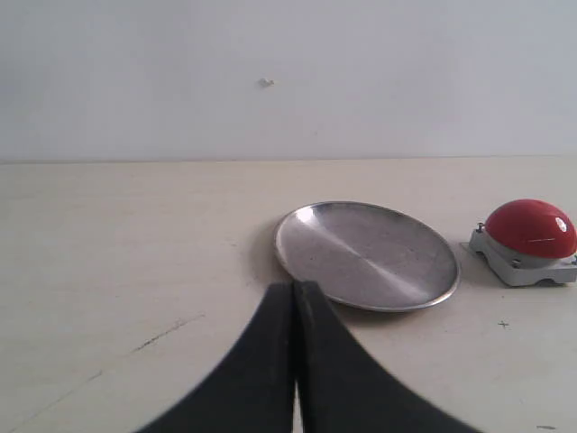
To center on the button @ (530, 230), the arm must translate right.
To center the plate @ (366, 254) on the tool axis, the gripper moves 8.6cm right and 16.1cm down.
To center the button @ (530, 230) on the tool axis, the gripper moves 24.9cm right and 12.3cm down.
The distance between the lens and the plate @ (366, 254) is 49.1cm.
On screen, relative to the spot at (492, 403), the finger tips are higher.
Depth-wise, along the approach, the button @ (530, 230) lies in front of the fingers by 31.9cm.
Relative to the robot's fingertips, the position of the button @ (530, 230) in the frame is higher.
